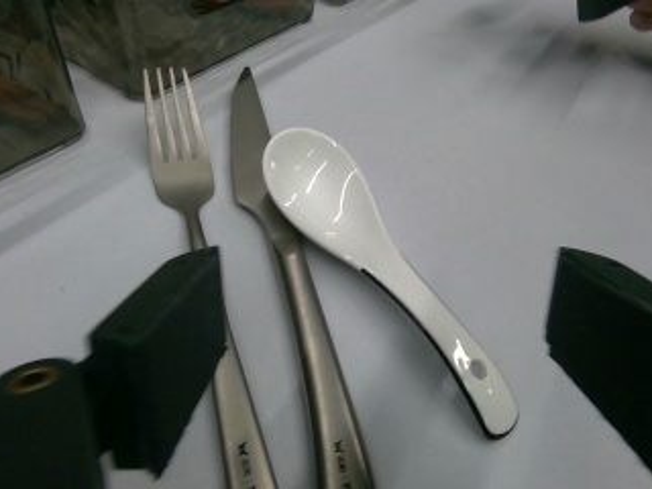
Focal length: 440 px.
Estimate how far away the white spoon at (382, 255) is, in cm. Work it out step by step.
Actual size ≈ 13.0 cm
Opposite edges: (273, 138), (515, 399)
Apparent size = √((515 − 273)² + (399 − 138)²) = 356 px
Distance from the camera = focal length × actual size / apparent size = 440 × 13.0 / 356 = 16.1 cm
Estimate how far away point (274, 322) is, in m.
0.152
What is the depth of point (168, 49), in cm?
20.7
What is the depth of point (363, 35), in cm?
29.9
